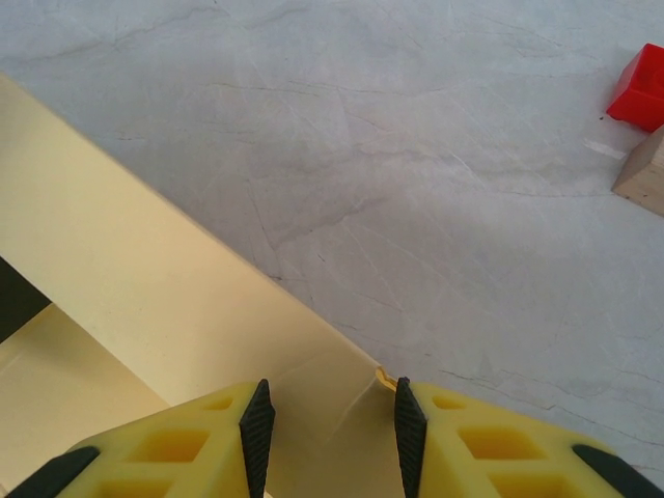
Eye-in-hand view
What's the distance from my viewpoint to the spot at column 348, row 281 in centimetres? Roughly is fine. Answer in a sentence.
I'd estimate 20 centimeters.
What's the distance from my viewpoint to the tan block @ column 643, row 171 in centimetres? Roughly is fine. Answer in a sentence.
I'd estimate 19 centimeters.
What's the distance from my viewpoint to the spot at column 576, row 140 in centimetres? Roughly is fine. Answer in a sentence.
I'd estimate 22 centimeters.
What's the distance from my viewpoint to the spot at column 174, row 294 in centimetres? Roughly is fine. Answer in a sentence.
I'd estimate 10 centimeters.
